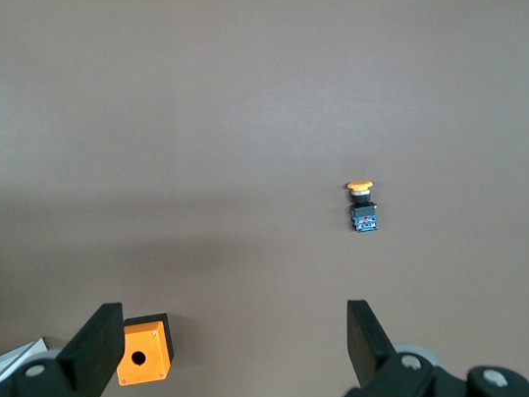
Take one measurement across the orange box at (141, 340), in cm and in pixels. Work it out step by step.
True size ≈ 9.8 cm
Edges: (137, 317), (148, 381)
Size in pixels = sqrt((148 - 137)^2 + (381 - 317)^2) = 65 px
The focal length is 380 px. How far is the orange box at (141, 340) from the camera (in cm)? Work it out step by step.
Depth = focal length * true size / size in pixels = 380 * 9.8 / 65 = 57.3 cm
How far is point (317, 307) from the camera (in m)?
0.63
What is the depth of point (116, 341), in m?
0.14
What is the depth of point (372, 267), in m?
0.63
